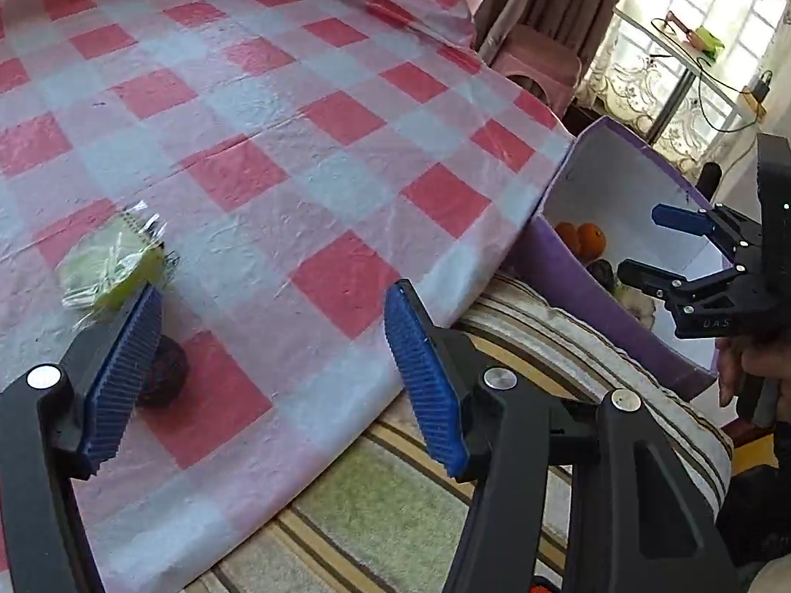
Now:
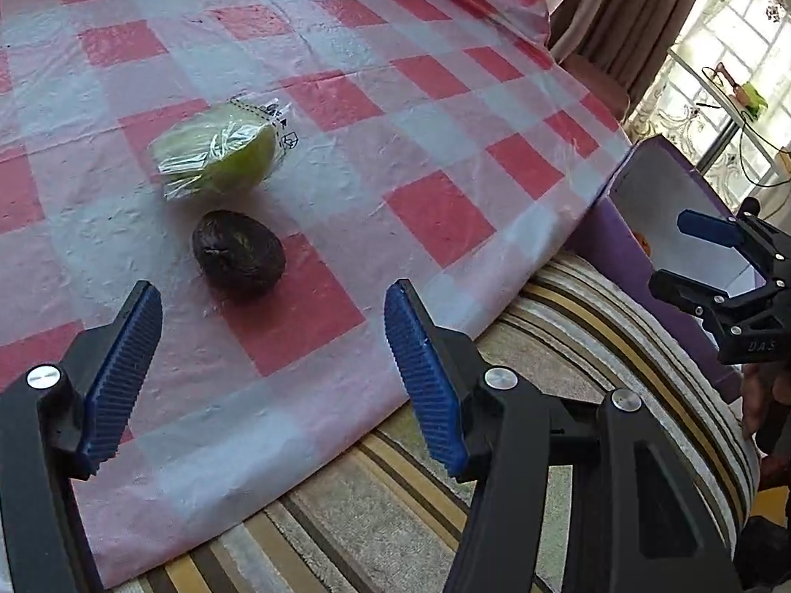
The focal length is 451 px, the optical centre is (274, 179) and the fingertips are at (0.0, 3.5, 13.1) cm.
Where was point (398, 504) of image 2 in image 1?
[307, 572]
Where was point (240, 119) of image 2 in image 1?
[126, 242]
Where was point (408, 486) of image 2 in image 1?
[316, 555]
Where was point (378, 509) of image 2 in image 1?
[290, 576]
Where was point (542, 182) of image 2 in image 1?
[465, 215]
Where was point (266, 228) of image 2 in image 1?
[168, 337]
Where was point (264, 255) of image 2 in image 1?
[168, 365]
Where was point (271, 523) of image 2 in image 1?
[205, 589]
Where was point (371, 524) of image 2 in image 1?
[285, 589]
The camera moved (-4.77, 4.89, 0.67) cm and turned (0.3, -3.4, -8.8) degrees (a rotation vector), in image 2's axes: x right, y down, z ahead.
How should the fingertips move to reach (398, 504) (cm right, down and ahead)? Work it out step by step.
Same point in image 1: (307, 572)
Lens distortion: too large to triangulate
Estimated depth ≈ 12.7 cm
Right of the camera ≈ 4.5 cm
Down from the camera ≈ 11.8 cm
Offset = (right, down, depth) − fingertips = (4.5, 11.8, 12.7) − (0.0, 3.5, 13.1) = (4.5, 8.3, -0.4) cm
If I closed now, would that point be between the fingertips? no
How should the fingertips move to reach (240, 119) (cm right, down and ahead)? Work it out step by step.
Same point in image 1: (126, 242)
Lens distortion: small
With the camera's turn undone = (126, 242) rotated by (-0.3, 3.4, 8.8) degrees = (147, 222)
Parallax in y = 222 − 119 = 103 px
Pixels from centre = 222 − 179 = 43 px
Depth = (focal length × move down − pixels from centre × move ahead) ÷ parallax = (451 × 4.89 − 43 × 0.67) ÷ 103 = (2205.39 − 28.81) ÷ 103 = 2176.58 ÷ 103 = 21.1 cm
Right of the camera = (x − centre x) × depth ÷ focal length = (240 − 274) × 21.1 ÷ 451 = -1.6 cm
Down from the camera = (y − centre y) × depth ÷ focal length = (119 − 179) × 21.1 ÷ 451 = -2.8 cm
Offset = (right, down, depth) − fingertips = (-1.6, -2.8, 21.1) − (0.0, 3.5, 13.1) = (-1.6, -6.3, 8.0) cm
If I closed now, would that point be between the fingertips? no
